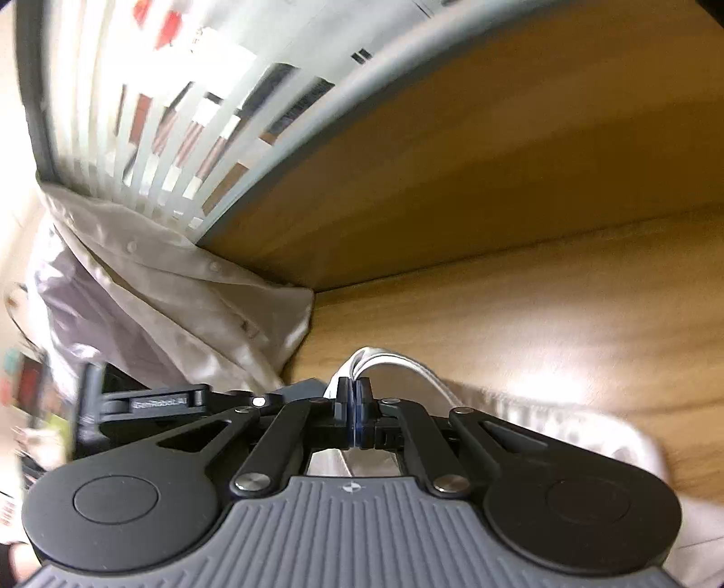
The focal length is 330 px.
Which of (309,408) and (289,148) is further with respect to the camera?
(289,148)

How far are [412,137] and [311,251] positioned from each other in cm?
14.8

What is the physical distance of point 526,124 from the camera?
10.5 cm

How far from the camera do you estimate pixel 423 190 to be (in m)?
0.165

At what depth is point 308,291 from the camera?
1.127 ft

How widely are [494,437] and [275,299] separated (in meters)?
0.279

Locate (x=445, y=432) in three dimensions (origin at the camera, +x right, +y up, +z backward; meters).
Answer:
(0.022, -0.030, -0.074)

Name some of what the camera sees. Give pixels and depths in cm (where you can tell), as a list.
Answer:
- white garment [407, 367]
- table [543, 316]: 15.8 cm
- frosted striped panel [180, 149]

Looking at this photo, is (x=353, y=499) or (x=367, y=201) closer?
(x=353, y=499)

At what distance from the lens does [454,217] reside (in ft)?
0.589

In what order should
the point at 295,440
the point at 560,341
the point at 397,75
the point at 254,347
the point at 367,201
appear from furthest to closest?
the point at 254,347 > the point at 367,201 > the point at 560,341 > the point at 397,75 > the point at 295,440

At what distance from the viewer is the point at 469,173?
0.145 metres

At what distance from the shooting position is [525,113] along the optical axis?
0.100 meters

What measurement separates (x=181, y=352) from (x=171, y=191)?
161 millimetres

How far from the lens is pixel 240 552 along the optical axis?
0.035 m

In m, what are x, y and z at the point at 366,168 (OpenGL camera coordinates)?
(0.008, 0.069, -0.161)

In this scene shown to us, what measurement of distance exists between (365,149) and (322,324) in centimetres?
19.6

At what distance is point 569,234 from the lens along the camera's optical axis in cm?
15.7
